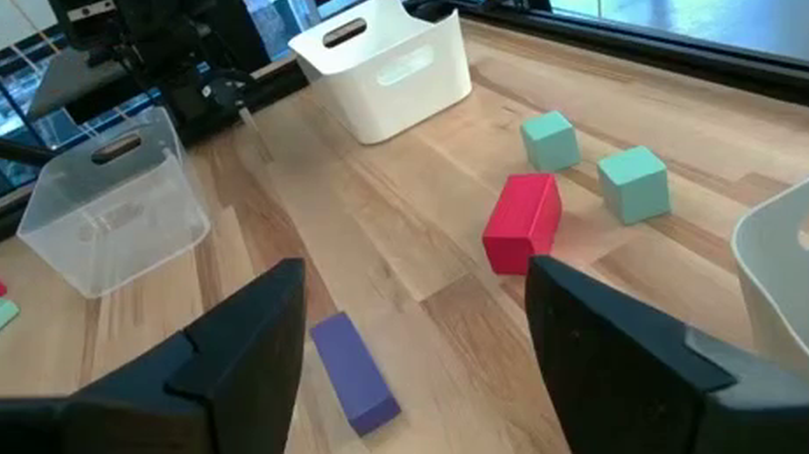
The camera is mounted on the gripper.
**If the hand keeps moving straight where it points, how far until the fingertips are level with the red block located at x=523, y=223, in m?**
0.197

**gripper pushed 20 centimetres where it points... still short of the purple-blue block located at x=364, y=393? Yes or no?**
No.

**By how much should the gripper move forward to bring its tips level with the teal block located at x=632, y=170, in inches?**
8.2

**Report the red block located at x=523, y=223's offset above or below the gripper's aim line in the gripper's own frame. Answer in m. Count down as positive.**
+0.079

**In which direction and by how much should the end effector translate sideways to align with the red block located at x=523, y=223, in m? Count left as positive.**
-0.076

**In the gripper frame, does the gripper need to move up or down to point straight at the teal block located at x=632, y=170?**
down

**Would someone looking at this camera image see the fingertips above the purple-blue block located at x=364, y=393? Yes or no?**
Yes.

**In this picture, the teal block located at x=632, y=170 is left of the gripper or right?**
right

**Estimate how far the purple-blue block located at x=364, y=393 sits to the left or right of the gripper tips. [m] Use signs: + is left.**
+0.014

